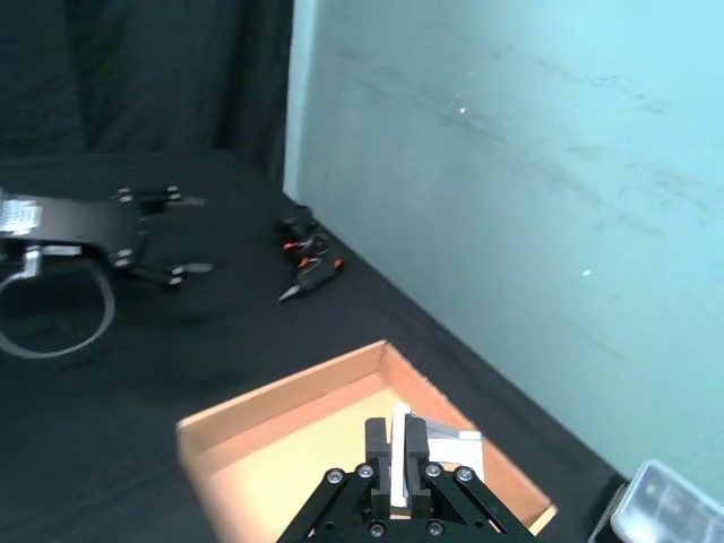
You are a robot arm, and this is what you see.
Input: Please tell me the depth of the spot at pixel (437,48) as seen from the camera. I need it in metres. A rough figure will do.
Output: 0.80
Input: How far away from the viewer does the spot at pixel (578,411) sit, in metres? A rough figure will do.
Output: 0.73
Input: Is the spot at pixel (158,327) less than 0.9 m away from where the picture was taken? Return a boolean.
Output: true
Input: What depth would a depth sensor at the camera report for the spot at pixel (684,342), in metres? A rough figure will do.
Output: 0.59
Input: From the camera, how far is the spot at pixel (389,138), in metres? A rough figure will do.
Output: 0.93
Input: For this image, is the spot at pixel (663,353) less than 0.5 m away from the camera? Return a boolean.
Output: false
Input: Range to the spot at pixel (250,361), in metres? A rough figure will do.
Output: 0.43
